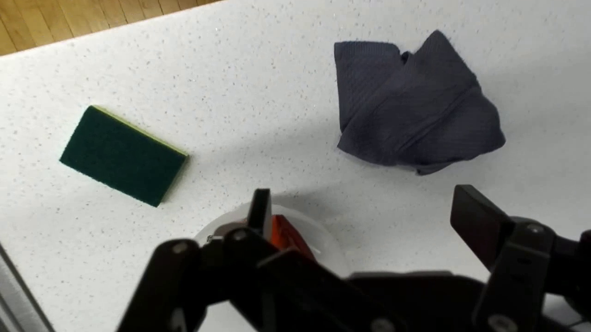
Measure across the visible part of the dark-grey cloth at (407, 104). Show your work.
Physical size ≈ 16.4 cm
Endpoints: (339, 113), (483, 96)
Size in pixels = √((483 - 339)² + (113 - 96)²) = 145 px
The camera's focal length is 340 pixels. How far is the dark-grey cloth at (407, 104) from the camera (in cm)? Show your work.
Depth = focal length × physical size / size in pixels = 340 × 16.4 / 145 = 38.5 cm
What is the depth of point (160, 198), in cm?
38.4
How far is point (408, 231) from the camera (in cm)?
47.9
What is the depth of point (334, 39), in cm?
38.2
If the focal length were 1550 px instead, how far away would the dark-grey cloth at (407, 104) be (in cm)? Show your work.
Depth = focal length × physical size / size in pixels = 1550 × 16.4 / 145 = 175.3 cm
